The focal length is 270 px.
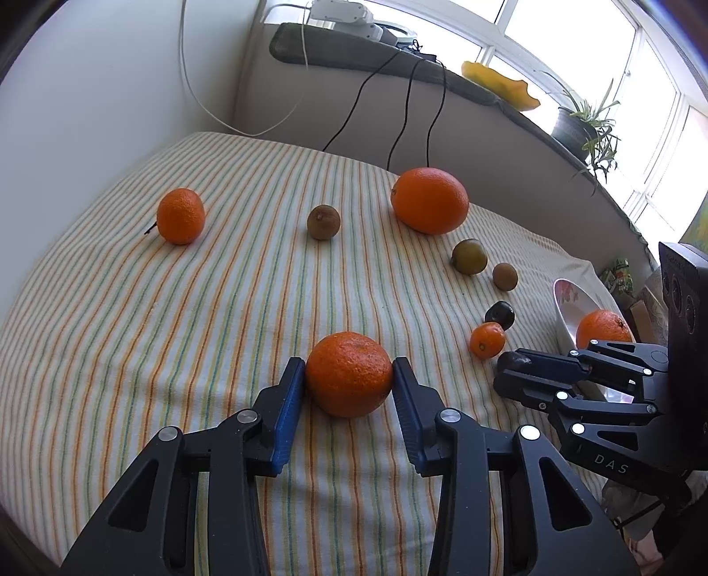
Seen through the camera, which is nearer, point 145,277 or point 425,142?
point 145,277

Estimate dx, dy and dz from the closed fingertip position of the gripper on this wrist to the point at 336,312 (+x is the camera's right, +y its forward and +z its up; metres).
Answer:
(-0.007, 0.023, 0.025)

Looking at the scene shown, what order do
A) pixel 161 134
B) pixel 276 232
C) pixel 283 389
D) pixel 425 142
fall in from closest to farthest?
pixel 283 389, pixel 276 232, pixel 161 134, pixel 425 142

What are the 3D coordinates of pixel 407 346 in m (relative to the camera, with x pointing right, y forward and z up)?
(0.034, 0.153, -0.030)

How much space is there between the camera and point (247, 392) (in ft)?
0.354

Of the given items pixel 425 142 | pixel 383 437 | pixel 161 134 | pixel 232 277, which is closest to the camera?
pixel 383 437

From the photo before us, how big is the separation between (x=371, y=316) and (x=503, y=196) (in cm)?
53.6

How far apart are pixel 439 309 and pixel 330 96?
0.410 m

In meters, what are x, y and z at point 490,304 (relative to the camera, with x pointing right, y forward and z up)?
(0.122, 0.211, -0.009)

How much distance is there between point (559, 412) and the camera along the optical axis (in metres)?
0.103

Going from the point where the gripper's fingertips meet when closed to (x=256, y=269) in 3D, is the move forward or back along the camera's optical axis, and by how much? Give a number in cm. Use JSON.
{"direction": "forward", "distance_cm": 2.7}

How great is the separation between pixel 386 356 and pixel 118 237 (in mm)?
190

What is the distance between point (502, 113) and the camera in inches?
14.84

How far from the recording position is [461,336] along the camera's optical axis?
17.1 cm

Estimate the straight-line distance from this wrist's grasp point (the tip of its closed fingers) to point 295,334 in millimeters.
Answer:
31

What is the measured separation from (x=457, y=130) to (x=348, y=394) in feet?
1.685

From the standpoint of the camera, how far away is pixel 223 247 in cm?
16.1

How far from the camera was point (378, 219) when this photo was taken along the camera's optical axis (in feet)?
0.787

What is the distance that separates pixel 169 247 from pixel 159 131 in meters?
0.201

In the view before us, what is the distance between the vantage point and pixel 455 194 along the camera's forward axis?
0.220 m

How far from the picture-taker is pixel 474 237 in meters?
0.289

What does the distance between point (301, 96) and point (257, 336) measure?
44.1cm

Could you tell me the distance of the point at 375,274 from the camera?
0.618 feet

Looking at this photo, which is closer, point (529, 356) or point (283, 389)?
point (283, 389)

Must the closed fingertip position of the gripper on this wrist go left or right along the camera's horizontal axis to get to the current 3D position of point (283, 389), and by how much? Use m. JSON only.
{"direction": "left", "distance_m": 0.022}

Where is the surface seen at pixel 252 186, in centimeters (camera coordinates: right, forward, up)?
(-8.6, 22.0, 9.7)

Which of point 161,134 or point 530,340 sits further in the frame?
point 161,134
